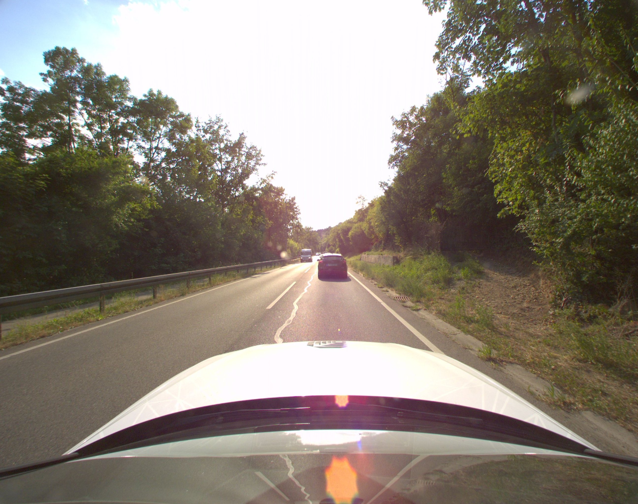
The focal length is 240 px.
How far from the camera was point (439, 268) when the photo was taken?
9.87 m

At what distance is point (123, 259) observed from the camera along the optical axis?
14337 mm

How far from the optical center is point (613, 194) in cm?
326

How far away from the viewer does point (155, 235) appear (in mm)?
15598

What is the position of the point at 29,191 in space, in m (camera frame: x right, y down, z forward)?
(-9.08, -1.80, 7.39)

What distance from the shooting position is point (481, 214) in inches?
431

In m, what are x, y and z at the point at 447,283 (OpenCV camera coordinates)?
(4.65, 1.22, 8.97)

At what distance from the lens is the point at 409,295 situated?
8.03 m

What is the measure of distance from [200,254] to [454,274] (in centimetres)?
1651

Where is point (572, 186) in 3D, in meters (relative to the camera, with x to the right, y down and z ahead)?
(4.15, -1.05, 3.98)

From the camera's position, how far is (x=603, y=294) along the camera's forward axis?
4.67 m

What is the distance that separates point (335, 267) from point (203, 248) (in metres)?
12.2

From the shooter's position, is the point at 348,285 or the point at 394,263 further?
the point at 394,263

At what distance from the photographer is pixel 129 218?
10738mm

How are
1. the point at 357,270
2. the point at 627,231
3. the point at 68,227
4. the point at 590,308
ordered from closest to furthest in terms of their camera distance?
the point at 627,231 < the point at 590,308 < the point at 68,227 < the point at 357,270

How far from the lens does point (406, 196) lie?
17.2 metres

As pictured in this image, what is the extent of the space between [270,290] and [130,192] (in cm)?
751

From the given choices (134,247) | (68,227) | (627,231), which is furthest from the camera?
(134,247)

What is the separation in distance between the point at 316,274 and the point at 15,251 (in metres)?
12.9

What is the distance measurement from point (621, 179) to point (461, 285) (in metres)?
5.43

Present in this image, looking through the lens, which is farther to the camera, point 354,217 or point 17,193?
point 354,217

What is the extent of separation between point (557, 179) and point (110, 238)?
1451 centimetres

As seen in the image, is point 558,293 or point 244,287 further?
point 244,287
